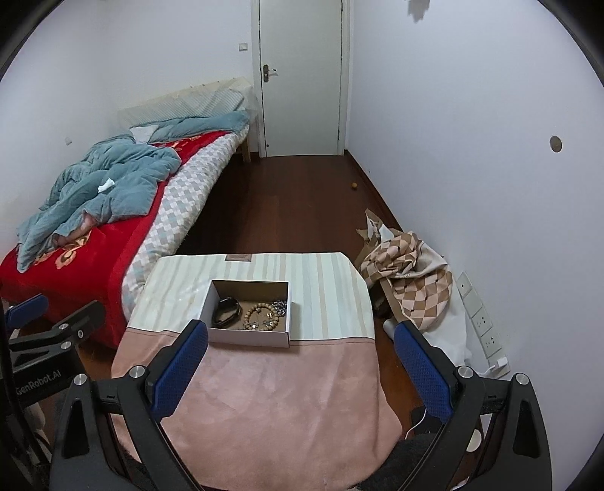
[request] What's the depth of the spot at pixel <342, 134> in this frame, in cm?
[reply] 223.2 centimeters
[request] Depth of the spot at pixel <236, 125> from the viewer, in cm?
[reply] 162.6 centimeters
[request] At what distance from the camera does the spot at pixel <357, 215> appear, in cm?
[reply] 156.8 centimeters
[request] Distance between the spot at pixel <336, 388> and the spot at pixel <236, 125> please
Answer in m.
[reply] 1.899 meters
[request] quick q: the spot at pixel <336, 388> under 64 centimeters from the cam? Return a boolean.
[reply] True
